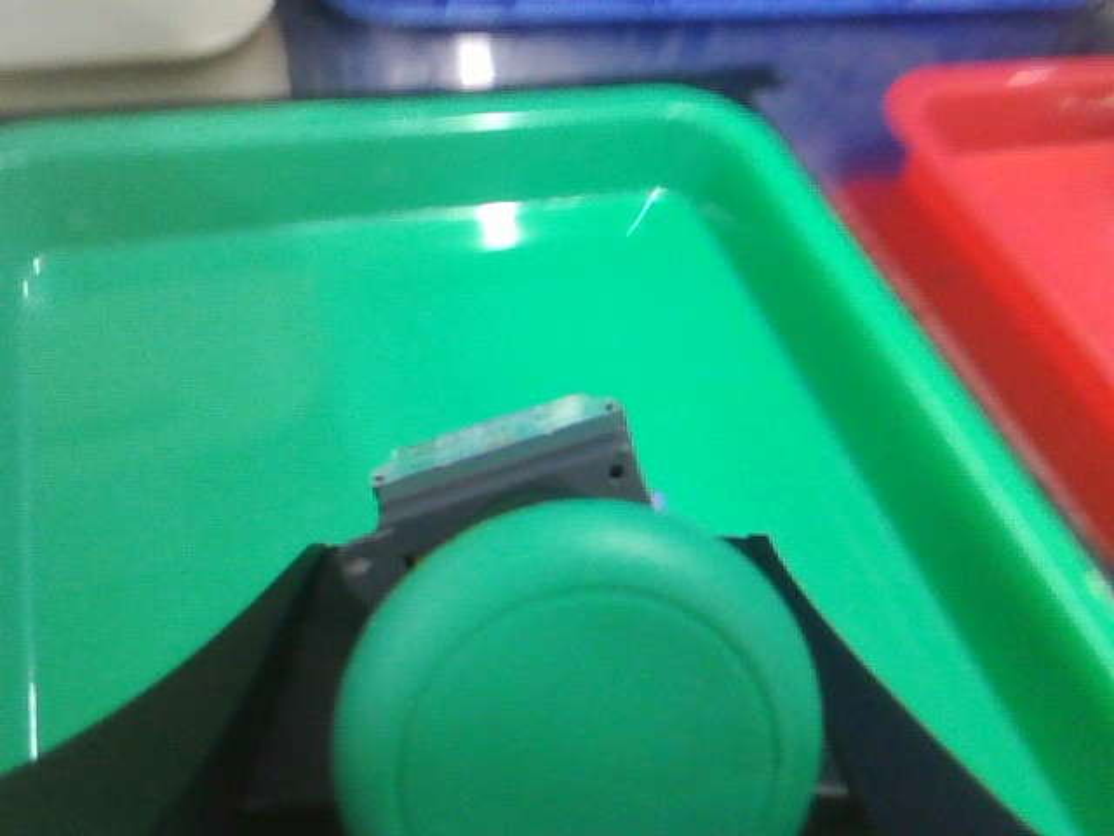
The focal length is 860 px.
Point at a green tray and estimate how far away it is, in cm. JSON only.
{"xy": [265, 296], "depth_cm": 25.4}
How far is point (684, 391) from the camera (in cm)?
26.0
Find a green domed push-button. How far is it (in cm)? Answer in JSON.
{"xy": [585, 671], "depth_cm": 6.9}
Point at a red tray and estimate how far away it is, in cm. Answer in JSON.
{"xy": [993, 234], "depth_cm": 28.5}
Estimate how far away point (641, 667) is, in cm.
6.9
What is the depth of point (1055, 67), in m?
0.36
